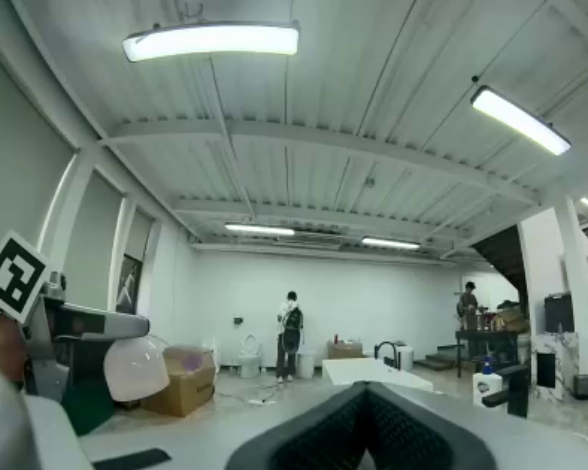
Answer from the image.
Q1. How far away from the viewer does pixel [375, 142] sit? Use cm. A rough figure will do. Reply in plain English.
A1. Pixel [375, 142] sits 228 centimeters from the camera.

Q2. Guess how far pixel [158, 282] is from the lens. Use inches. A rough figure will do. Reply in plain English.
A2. The estimated depth of pixel [158, 282] from the camera is 159 inches.

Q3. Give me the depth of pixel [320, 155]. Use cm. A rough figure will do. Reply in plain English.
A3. From the lens, pixel [320, 155] is about 270 centimeters away.

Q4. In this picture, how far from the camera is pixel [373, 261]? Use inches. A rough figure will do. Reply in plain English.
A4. From the viewpoint of this photo, pixel [373, 261] is 199 inches away.

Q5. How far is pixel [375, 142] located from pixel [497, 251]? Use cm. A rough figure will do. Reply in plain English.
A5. The direct distance between pixel [375, 142] and pixel [497, 251] works out to 361 centimeters.

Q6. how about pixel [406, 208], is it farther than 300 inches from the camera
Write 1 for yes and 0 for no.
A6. 0

